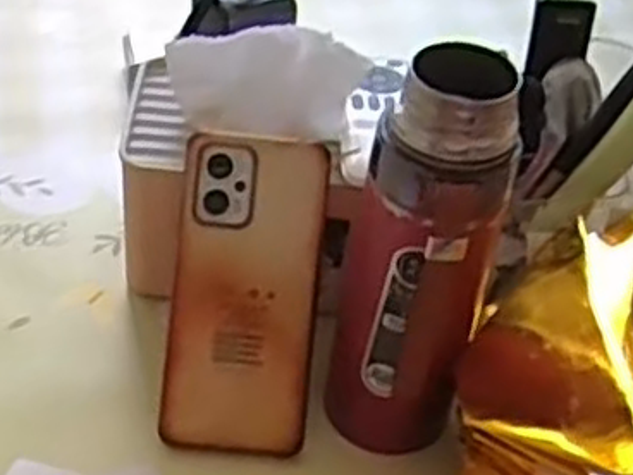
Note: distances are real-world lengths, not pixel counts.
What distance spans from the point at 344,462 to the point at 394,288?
12.2 cm

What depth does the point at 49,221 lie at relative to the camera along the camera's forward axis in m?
0.689

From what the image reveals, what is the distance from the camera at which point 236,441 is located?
56.1cm

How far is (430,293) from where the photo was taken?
1.617ft

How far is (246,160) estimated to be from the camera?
0.569m

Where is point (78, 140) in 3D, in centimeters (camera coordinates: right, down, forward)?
(-16.4, -6.7, 74.9)

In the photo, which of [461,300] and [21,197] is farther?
[21,197]

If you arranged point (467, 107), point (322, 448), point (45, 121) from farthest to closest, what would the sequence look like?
point (45, 121) > point (322, 448) > point (467, 107)

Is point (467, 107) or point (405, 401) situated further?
point (405, 401)

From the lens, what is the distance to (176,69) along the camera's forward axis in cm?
61.9

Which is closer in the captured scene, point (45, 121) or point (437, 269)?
point (437, 269)

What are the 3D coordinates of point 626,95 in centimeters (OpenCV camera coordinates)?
(16.6, -7.6, 60.6)

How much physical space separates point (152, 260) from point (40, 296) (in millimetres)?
82

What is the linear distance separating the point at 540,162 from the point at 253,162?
0.545ft

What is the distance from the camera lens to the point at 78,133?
2.476ft

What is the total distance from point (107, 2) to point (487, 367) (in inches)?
19.63

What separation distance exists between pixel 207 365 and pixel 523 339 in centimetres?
16.0

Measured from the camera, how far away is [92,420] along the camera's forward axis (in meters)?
0.585

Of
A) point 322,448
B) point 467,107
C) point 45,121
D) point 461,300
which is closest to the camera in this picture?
point 467,107

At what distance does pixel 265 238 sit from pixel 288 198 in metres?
0.024

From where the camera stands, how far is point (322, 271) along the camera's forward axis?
1.890 feet

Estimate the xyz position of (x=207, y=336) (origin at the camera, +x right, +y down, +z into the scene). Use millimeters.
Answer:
(-57, 51, 563)

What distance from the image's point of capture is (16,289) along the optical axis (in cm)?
64.2
